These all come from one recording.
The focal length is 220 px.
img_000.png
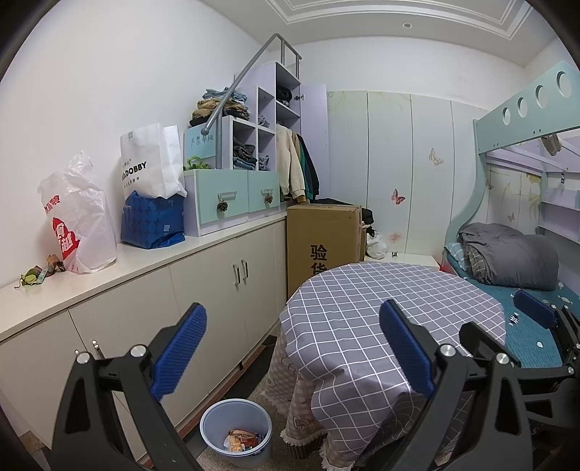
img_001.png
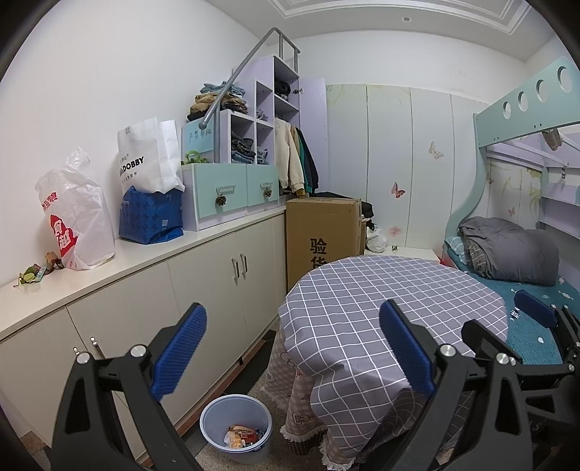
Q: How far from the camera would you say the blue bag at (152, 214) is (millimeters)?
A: 726 millimetres
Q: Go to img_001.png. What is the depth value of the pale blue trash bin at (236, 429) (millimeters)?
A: 644 millimetres
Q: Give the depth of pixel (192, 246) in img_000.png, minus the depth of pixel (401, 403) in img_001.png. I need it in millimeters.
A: 536 millimetres
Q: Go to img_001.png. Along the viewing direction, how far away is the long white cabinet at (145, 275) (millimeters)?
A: 564 millimetres
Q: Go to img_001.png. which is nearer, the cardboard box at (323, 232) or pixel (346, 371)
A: pixel (346, 371)
